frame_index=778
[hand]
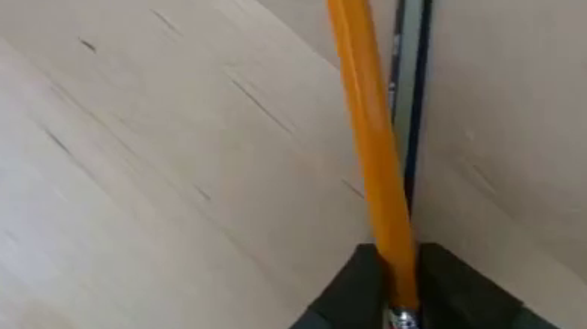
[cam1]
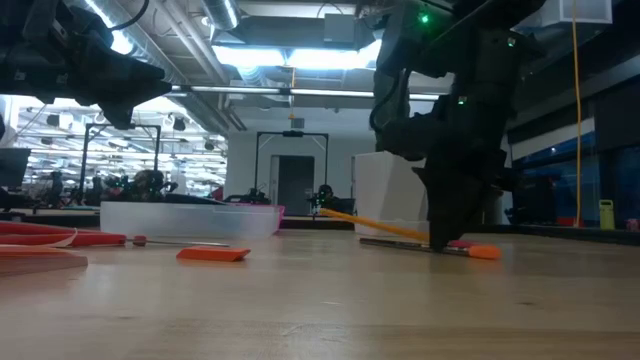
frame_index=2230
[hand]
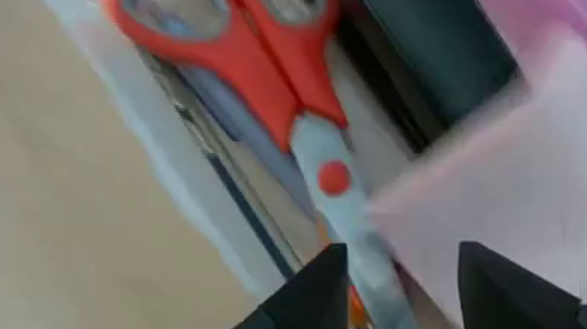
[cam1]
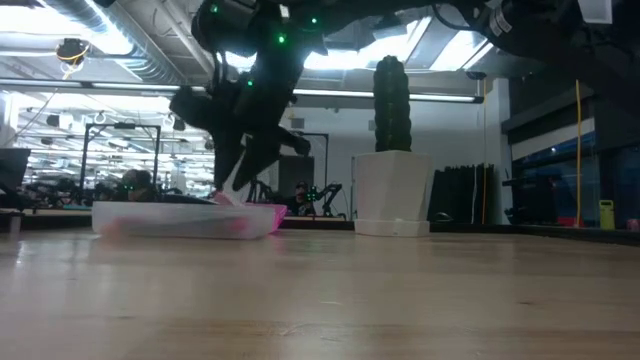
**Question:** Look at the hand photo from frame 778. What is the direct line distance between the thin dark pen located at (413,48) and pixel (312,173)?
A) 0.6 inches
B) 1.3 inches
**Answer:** B) 1.3 inches

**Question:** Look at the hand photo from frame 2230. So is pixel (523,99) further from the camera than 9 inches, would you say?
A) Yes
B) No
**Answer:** B) No

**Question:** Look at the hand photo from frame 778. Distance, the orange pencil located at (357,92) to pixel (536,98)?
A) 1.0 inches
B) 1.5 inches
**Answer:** B) 1.5 inches

